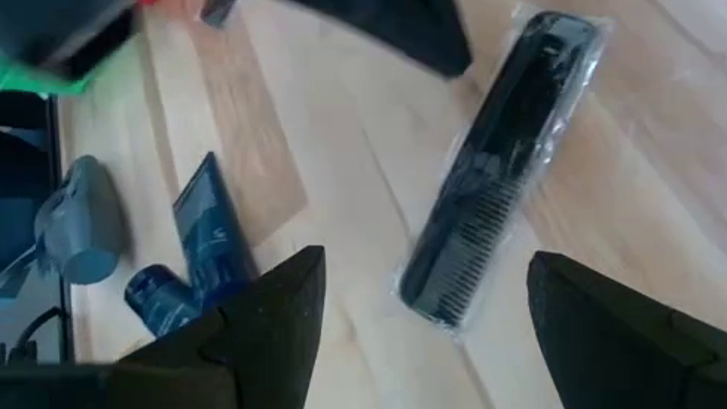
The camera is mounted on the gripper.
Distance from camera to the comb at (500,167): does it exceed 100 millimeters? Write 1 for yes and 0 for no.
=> 1
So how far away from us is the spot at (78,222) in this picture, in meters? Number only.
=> 0.308
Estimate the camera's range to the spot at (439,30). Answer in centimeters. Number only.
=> 14.5
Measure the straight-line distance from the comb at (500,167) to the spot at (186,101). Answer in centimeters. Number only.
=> 23.1
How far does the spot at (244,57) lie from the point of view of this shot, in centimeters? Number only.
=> 29.7
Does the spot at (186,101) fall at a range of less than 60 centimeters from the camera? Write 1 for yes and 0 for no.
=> 1
